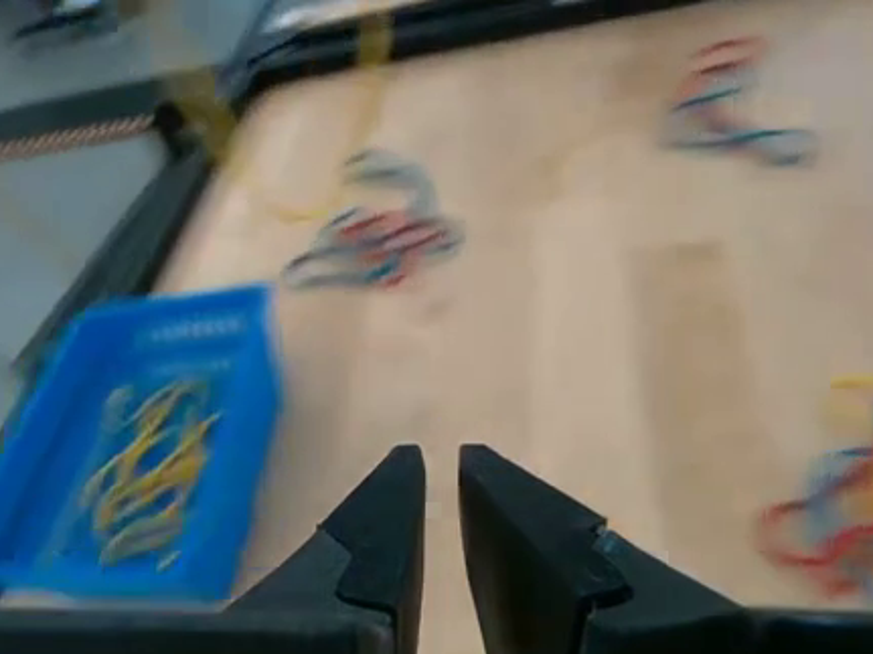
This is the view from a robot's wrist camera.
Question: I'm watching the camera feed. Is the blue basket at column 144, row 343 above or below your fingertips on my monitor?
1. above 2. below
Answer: 1

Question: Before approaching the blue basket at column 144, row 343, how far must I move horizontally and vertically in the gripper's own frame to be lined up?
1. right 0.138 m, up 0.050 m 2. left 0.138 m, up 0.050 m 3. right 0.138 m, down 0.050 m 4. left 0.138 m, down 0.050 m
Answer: 4

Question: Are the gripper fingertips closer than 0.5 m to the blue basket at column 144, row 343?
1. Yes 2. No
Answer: 1

